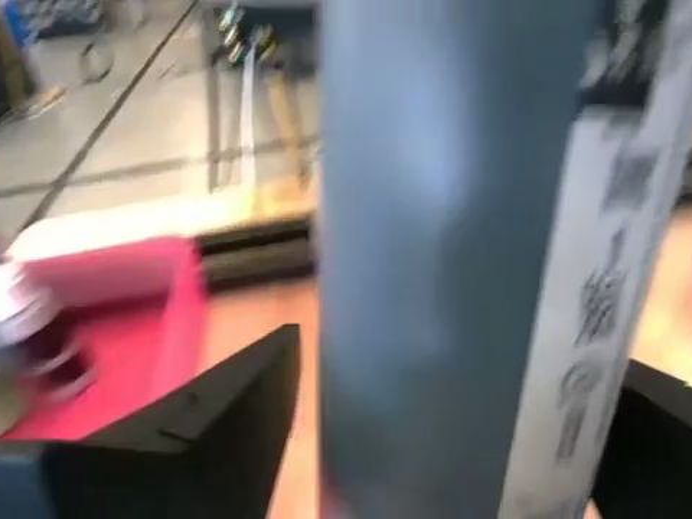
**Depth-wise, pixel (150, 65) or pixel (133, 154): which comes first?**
pixel (133, 154)

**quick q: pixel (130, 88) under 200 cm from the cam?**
nope

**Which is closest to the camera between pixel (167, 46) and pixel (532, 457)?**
pixel (532, 457)

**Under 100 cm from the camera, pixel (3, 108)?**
nope

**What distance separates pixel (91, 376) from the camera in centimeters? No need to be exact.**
34 cm

